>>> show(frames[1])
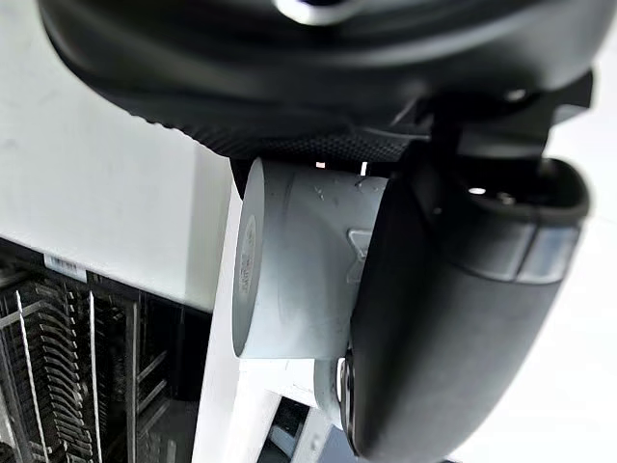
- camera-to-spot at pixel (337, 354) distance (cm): 8
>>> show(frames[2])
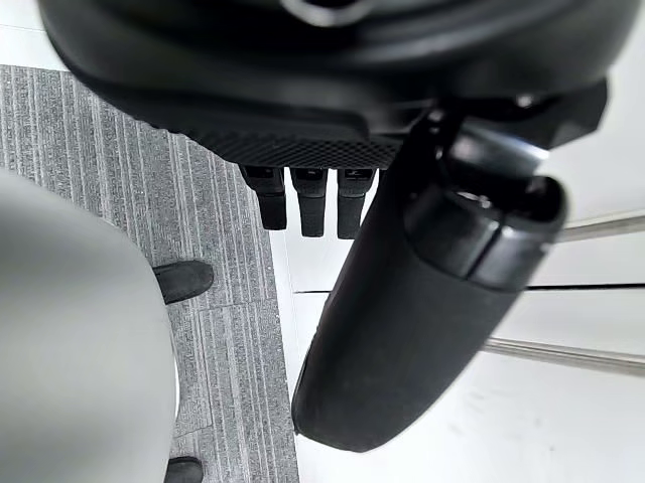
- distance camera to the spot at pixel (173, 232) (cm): 56
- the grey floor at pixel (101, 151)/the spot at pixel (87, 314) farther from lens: grey floor at pixel (101, 151)
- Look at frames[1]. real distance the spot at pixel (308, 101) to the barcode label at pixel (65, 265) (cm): 43
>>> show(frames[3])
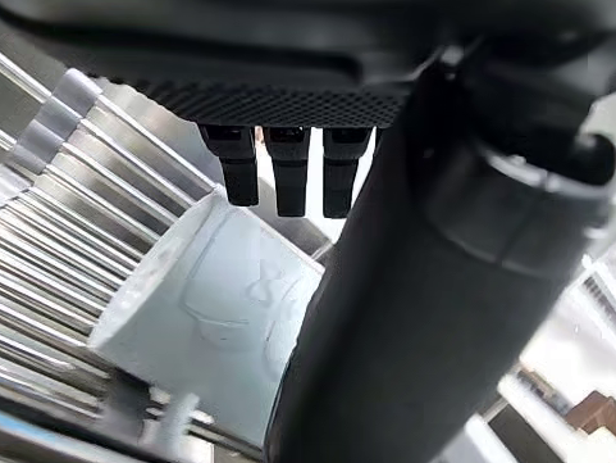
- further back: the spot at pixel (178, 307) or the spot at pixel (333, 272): spot at pixel (178, 307)
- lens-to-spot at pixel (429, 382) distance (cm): 6
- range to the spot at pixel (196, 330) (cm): 13
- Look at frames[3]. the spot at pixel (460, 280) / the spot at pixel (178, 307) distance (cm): 11
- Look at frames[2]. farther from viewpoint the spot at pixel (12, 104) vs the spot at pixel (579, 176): spot at pixel (12, 104)
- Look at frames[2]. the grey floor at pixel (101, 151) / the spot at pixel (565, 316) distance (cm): 67
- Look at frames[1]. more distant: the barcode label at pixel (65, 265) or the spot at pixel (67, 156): barcode label at pixel (65, 265)
